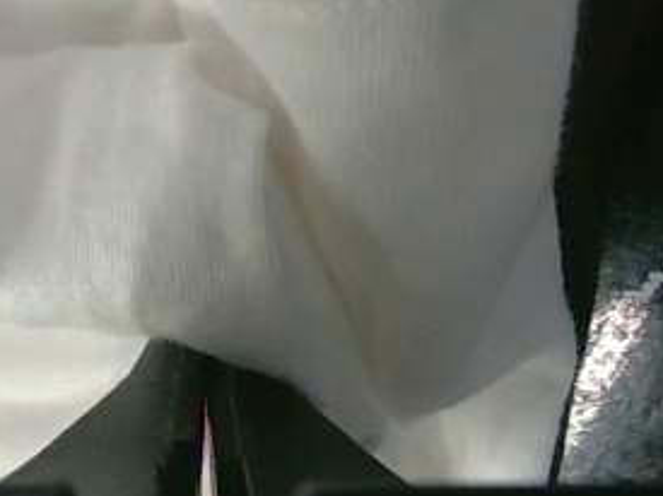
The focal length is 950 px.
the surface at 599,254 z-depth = 11.8 centimeters.
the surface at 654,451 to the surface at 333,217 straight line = 5.8 centimeters.
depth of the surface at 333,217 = 11.1 centimeters.
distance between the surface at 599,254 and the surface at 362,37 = 4.2 centimeters.
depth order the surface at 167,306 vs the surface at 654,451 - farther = The surface at 654,451.
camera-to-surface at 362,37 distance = 9.6 centimeters.
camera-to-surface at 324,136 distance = 10.4 centimeters.
